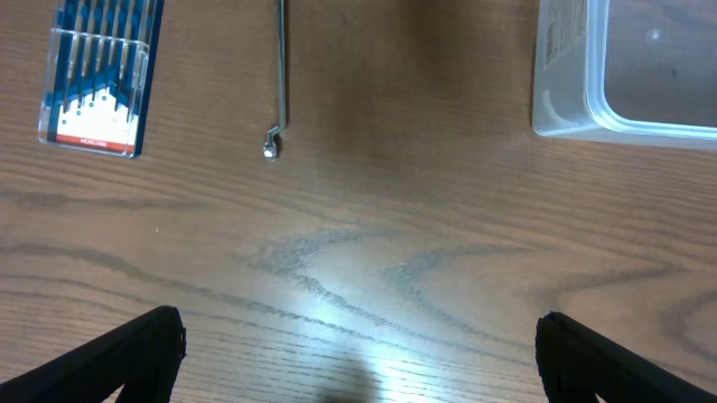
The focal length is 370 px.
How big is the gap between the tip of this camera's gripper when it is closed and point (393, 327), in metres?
0.195

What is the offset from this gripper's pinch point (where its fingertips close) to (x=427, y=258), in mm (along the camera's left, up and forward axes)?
(-51, -9, 181)

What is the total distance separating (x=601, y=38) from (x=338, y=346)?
0.255 m

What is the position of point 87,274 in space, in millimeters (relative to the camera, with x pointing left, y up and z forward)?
(216, -58, 284)

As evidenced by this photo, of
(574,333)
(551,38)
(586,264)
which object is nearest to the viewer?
(574,333)

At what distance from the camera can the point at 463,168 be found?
27.4 centimetres

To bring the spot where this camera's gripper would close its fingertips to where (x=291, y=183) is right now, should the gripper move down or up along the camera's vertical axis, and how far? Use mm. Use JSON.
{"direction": "up", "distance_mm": 48}

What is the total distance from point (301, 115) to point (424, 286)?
0.159 metres

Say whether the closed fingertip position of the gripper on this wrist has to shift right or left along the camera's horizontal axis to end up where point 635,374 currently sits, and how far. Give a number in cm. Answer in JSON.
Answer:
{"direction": "right", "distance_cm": 4.9}

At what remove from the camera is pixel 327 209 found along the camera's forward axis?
0.278 m

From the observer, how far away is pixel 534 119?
0.264m

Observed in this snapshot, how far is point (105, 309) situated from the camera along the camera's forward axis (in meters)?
0.285

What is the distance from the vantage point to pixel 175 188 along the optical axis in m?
0.281

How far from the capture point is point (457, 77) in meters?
0.273

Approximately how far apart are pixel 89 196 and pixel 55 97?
0.080 m

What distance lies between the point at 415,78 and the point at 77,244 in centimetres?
29.3

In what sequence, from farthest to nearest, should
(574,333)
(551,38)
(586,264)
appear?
(586,264), (551,38), (574,333)

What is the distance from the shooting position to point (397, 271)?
0.909ft

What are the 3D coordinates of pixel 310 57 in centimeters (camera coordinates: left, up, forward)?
(3.9, 11.0, 27.5)

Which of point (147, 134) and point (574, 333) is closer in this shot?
point (574, 333)

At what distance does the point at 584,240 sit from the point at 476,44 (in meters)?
0.168

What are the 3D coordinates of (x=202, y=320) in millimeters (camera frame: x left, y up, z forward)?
(124, -93, 282)

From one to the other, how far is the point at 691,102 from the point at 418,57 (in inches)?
8.08

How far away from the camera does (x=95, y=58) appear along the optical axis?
0.274 meters

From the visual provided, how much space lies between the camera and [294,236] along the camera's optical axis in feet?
0.914

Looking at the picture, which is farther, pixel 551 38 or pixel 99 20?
pixel 99 20

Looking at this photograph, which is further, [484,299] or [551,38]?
[484,299]
